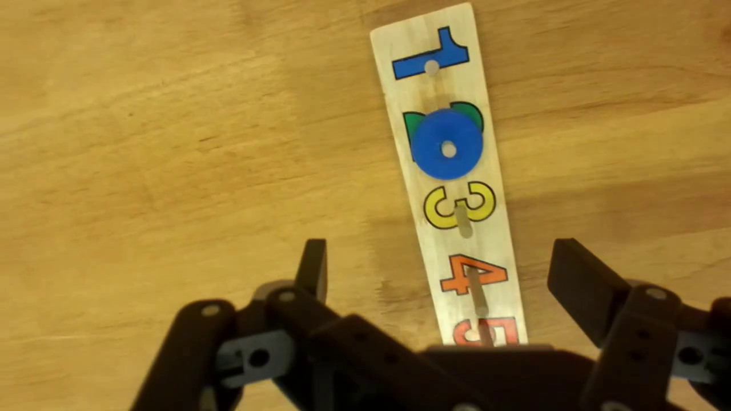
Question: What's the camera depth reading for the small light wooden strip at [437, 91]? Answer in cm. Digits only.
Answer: 22.5

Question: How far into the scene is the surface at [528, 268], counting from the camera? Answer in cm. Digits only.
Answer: 26.1

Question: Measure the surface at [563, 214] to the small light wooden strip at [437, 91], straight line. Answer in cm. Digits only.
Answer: 10.5

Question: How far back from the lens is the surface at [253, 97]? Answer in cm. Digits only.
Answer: 24.1

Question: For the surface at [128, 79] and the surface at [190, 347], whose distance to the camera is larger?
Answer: surface at [128, 79]

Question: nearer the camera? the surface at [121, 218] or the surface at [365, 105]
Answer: surface at [365, 105]

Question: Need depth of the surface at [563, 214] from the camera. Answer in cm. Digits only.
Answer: 24.7

